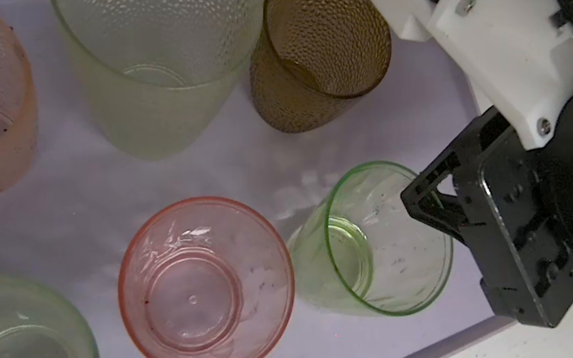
the spot at pixel <110, 240> z-depth: 28 cm
more distant: the spot at pixel <405, 319> or the spot at pixel <519, 265>: The spot at pixel <405, 319>
the spot at pixel <35, 223> observed depth: 27 cm
the spot at pixel <440, 204> observed depth: 25 cm
